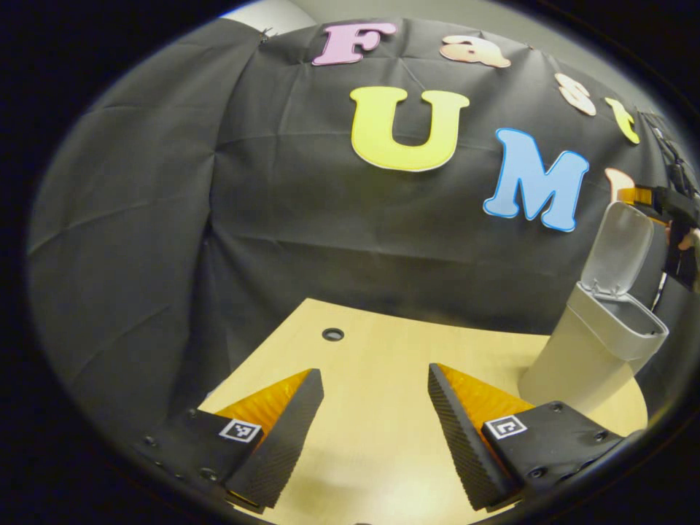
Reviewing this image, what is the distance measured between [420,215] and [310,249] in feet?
1.183

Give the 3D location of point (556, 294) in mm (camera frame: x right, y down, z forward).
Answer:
(749, 130, 592)

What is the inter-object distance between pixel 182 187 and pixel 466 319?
112.8cm

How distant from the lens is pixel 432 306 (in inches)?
28.00

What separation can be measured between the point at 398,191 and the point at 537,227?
0.479 meters

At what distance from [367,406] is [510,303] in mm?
610

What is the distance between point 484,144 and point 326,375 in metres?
0.834

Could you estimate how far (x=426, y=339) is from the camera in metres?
0.570

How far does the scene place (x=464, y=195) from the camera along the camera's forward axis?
23.87 inches

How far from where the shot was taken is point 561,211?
51.2 centimetres

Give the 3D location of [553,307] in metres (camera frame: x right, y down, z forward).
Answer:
(0.750, 0.186, 0.606)

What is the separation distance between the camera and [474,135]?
1.786ft

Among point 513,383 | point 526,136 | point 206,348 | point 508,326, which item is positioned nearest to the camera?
point 513,383

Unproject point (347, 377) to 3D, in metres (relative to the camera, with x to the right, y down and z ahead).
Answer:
(-0.010, 0.272, 0.433)

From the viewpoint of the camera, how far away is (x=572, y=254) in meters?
0.542

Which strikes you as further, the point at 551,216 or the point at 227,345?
the point at 227,345

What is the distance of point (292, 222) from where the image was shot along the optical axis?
73.2cm

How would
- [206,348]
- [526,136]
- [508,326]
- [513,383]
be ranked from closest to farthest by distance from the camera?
[513,383], [526,136], [508,326], [206,348]

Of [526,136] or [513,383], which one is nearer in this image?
[513,383]

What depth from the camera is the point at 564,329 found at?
258 mm

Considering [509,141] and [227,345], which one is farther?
[227,345]

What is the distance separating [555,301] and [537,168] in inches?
21.68

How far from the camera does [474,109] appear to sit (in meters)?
0.512
